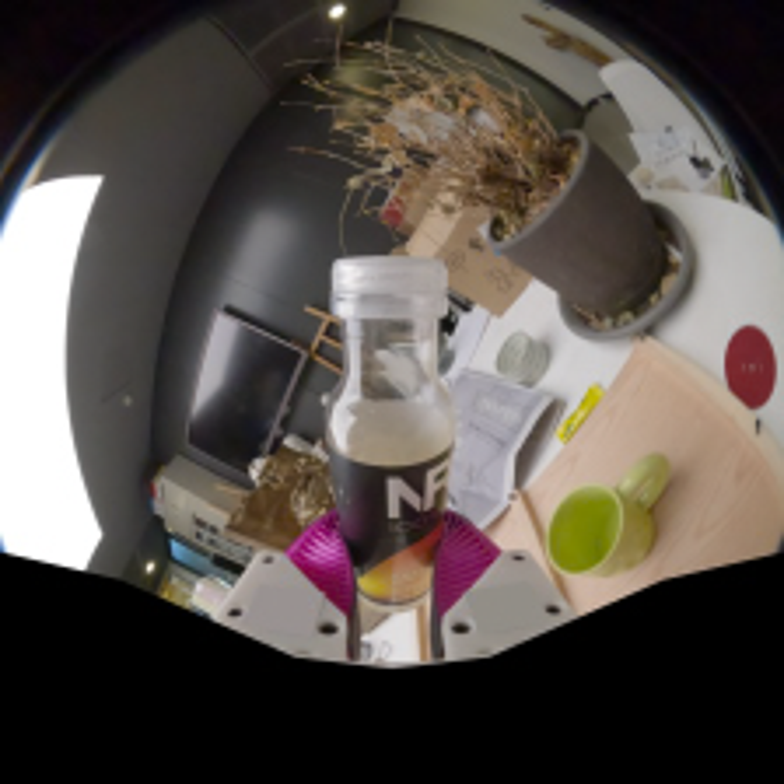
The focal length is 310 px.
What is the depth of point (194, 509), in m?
2.686
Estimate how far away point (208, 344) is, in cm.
230.1
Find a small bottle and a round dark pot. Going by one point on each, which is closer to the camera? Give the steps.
Small bottle: pixel (390, 418), depth: about 9.4 cm
Round dark pot: pixel (596, 243), depth: about 23.9 cm
Comparison: 9.4 < 23.9
Closer: small bottle
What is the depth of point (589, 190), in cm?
20.2
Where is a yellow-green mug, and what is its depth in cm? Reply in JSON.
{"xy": [596, 530], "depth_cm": 22.9}
